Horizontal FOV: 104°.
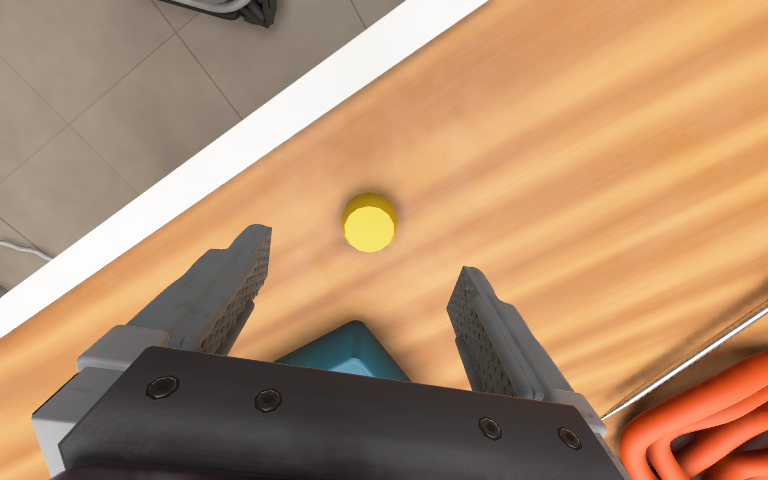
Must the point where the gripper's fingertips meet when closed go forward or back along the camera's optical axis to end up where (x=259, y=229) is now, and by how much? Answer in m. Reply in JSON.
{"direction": "back", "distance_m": 0.019}

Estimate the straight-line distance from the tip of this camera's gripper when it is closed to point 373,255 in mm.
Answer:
97

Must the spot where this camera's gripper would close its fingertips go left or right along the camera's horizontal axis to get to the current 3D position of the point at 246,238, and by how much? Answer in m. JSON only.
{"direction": "left", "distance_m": 0.047}

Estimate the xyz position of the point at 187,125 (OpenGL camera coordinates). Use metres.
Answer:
(-0.601, 0.350, -0.918)

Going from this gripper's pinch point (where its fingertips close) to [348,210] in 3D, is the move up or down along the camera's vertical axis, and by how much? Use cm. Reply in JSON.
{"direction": "up", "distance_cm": 3.7}

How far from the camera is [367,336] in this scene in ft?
0.87

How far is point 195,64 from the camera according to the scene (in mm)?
854

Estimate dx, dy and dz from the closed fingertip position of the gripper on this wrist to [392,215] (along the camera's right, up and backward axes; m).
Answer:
(0.015, 0.033, -0.064)

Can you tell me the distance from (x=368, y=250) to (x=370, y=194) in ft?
0.14

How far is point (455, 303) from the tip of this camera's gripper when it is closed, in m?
0.05

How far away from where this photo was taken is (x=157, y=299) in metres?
0.08

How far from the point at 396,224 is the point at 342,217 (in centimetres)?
4.0

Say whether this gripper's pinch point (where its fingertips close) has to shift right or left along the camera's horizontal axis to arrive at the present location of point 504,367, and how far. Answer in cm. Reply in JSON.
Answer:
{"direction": "right", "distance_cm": 4.8}

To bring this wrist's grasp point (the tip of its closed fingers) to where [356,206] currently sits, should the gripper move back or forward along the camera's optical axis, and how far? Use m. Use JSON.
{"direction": "forward", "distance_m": 0.059}

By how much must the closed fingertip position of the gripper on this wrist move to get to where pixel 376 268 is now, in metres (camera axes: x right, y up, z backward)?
(0.003, -0.009, -0.102)

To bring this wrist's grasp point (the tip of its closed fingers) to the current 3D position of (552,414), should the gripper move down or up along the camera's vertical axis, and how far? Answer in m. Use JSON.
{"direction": "down", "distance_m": 0.023}

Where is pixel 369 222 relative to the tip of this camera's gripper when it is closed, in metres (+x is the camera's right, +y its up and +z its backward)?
(-0.001, 0.028, -0.061)

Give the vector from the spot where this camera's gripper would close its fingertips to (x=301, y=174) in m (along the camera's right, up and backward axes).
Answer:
(-0.051, 0.064, -0.067)

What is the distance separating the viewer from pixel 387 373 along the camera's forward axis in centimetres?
26.2

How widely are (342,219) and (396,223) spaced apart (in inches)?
1.56
